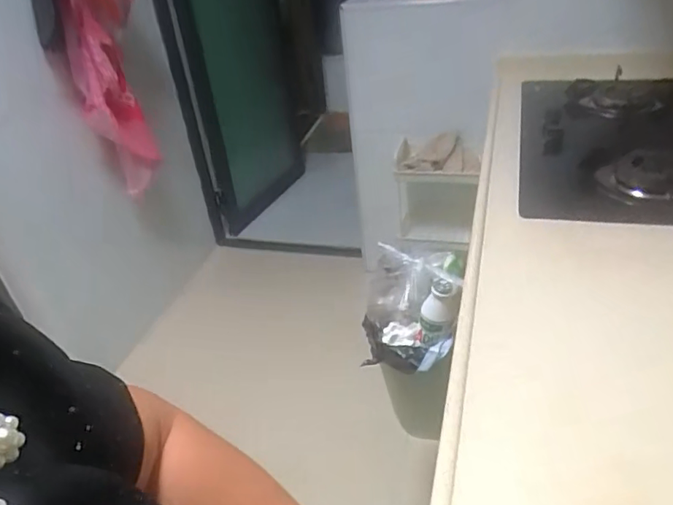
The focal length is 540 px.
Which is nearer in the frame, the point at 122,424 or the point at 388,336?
the point at 122,424

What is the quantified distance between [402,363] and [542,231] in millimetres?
344

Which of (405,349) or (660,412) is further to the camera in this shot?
(405,349)

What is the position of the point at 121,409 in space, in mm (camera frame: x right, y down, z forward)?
(-134, 98, 337)

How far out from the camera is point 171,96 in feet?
7.458

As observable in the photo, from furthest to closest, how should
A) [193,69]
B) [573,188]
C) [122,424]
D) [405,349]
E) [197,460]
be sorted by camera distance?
1. [193,69]
2. [573,188]
3. [405,349]
4. [197,460]
5. [122,424]

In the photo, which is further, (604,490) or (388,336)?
(388,336)

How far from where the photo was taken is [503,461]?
56.8 cm

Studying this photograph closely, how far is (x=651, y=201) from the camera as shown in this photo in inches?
41.43

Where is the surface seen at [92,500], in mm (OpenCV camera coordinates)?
(-99, 100, 219)

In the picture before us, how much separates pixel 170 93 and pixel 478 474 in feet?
6.872

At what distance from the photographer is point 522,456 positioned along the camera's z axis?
57.2cm

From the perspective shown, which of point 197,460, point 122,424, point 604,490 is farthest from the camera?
point 604,490

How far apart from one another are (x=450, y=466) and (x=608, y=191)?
769 millimetres

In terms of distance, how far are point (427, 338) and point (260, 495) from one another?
0.574m

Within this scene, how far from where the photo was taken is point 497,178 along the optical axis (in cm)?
105.4

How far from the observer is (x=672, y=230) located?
3.059 feet

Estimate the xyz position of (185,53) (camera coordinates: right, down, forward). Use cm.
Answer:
(-57.8, -76.3, 207.7)

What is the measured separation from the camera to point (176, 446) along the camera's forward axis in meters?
0.370

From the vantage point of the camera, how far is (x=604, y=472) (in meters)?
0.546

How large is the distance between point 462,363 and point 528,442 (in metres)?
0.134

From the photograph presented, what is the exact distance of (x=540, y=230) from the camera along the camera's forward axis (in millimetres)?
969

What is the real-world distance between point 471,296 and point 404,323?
170 millimetres
